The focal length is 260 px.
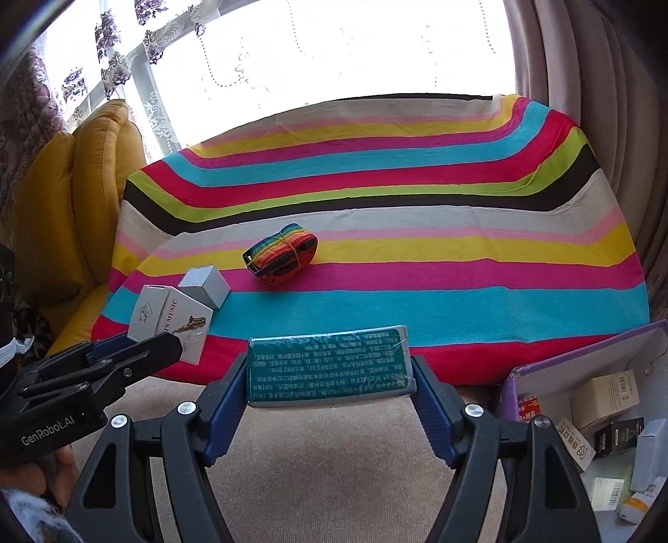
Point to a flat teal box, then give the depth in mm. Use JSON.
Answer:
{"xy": [330, 364], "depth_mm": 95}

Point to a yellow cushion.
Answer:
(66, 209)

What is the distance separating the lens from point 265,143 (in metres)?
0.535

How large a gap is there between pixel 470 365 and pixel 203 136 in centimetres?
80.5

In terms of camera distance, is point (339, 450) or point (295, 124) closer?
point (339, 450)

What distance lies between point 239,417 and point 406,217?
31.1cm

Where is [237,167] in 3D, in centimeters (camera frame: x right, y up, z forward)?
(-21.8, 28.8, 53.4)

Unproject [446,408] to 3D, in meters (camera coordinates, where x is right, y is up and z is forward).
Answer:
(0.039, -0.039, 0.073)

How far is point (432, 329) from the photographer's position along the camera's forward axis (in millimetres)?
199

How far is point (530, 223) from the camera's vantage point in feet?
0.881

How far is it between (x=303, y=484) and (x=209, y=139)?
754mm

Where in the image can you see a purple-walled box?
(585, 355)

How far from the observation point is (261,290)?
0.280 meters

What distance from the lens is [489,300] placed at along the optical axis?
0.203 m

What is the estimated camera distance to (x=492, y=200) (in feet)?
1.058

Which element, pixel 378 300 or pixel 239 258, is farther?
pixel 239 258

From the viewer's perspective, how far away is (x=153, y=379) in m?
0.213

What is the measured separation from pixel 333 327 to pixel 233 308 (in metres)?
0.118

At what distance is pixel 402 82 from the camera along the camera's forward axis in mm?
451

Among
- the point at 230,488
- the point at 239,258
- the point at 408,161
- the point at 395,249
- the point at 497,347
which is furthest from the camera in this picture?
the point at 408,161
